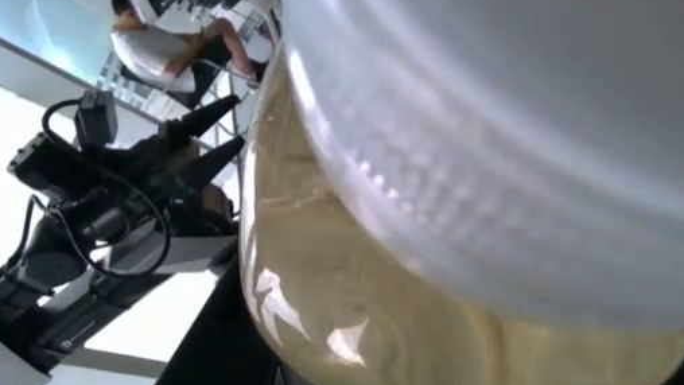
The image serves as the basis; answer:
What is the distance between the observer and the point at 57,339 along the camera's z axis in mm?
479

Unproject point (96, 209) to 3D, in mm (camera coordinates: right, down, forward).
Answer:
(-242, 17, 453)

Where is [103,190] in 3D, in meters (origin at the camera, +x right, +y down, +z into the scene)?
(-0.235, -0.001, 0.454)

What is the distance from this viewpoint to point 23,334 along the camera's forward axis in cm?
47.3

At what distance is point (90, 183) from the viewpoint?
1.490ft

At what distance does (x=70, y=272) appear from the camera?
18.42 inches

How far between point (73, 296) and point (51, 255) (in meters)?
0.056

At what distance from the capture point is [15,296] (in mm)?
466

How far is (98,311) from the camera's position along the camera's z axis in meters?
0.481

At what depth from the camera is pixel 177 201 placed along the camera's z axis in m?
0.462

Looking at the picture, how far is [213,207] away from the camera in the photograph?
0.487 m

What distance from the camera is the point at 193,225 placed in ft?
1.558

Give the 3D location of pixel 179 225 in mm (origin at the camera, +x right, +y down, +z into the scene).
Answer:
(-166, 35, 468)
